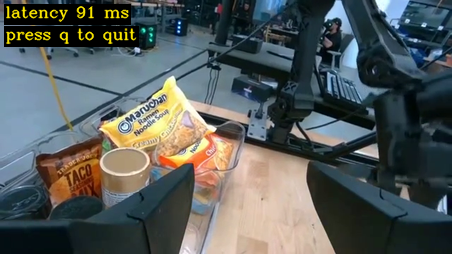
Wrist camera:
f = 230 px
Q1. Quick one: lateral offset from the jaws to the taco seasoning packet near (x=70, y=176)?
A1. 20.8 centimeters to the left

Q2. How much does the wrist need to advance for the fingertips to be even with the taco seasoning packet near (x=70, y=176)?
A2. 14.9 centimeters

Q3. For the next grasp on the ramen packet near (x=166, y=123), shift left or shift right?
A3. Left

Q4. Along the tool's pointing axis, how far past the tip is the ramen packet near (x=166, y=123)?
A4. 25.7 centimeters

